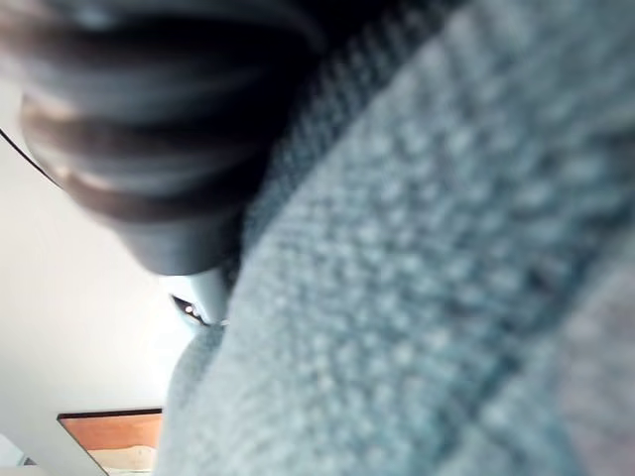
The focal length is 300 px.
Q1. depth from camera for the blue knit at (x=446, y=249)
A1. 7 cm

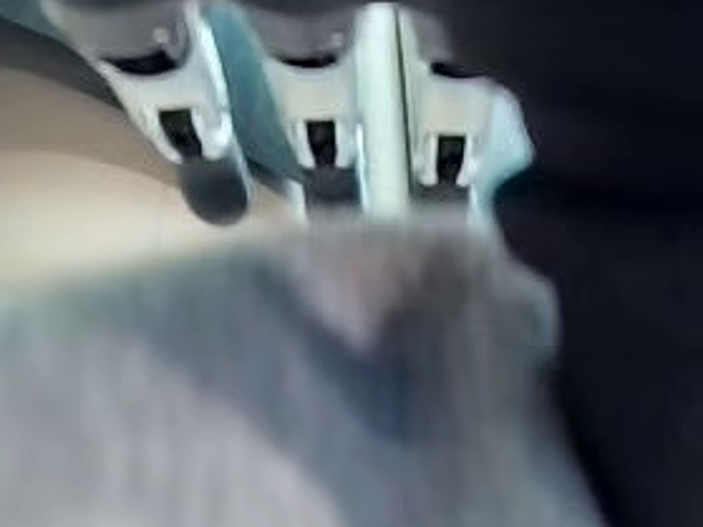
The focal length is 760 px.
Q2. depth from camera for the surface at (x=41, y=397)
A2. 8 cm

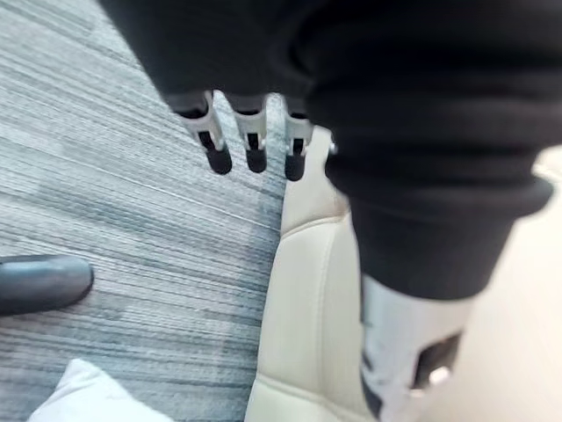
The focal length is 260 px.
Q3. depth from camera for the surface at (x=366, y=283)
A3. 7 cm

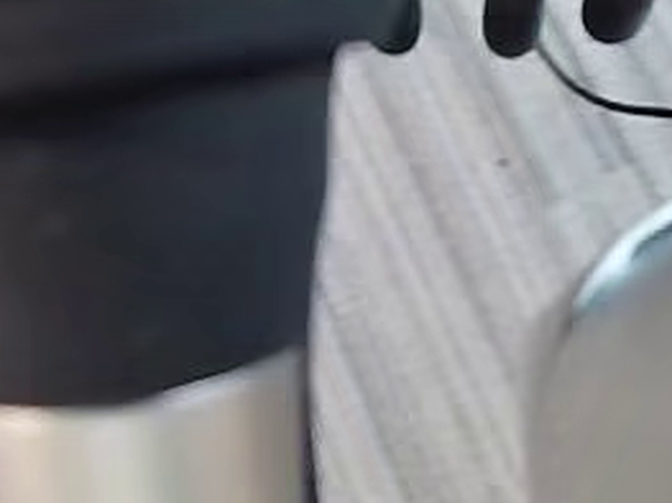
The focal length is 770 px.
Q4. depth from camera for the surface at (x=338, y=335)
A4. 66 cm

